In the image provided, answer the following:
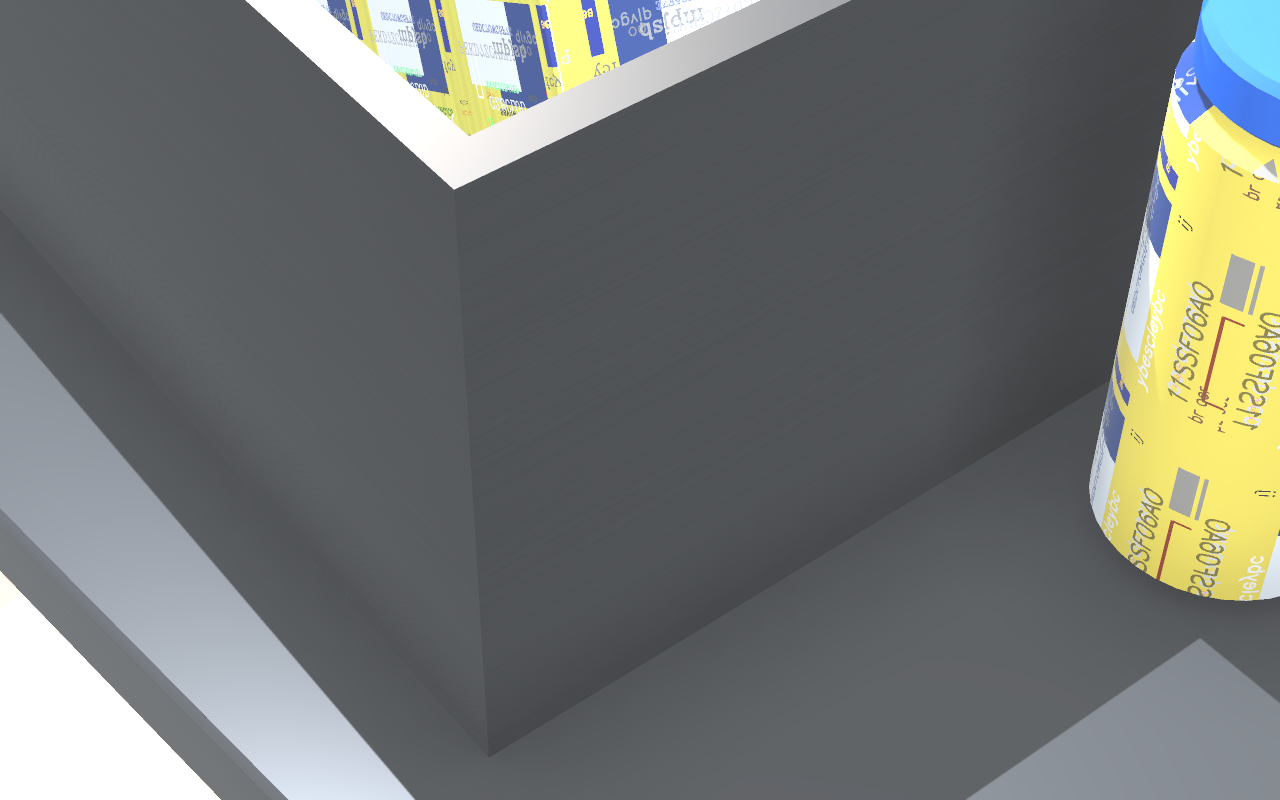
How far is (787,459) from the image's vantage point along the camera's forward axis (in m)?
0.553

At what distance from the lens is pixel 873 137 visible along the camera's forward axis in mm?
498

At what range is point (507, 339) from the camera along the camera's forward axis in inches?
18.11

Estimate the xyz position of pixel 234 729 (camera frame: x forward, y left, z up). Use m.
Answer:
(0.551, 0.094, -0.076)

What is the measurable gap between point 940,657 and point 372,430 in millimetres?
150

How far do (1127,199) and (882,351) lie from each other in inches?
3.14

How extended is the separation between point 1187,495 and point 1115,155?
82 mm

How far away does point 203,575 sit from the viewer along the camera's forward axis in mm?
584

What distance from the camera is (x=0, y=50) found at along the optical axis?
24.04 inches

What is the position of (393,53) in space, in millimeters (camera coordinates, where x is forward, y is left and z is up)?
(607, 63, 88)

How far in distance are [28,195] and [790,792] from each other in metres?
0.270

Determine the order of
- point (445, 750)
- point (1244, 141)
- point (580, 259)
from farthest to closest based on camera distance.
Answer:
point (445, 750)
point (1244, 141)
point (580, 259)

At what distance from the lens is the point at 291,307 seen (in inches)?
20.47

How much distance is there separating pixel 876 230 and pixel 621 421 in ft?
0.235

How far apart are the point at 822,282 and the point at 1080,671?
0.394 feet

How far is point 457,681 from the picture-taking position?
1.773ft

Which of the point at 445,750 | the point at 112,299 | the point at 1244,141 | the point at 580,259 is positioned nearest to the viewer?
the point at 580,259

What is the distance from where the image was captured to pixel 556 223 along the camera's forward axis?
44.9 centimetres

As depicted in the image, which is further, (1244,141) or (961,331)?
(961,331)

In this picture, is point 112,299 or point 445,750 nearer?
point 445,750

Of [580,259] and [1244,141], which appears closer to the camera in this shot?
[580,259]

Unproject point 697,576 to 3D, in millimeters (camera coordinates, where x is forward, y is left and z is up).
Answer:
(558, -13, -41)

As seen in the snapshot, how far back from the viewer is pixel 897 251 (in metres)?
0.530
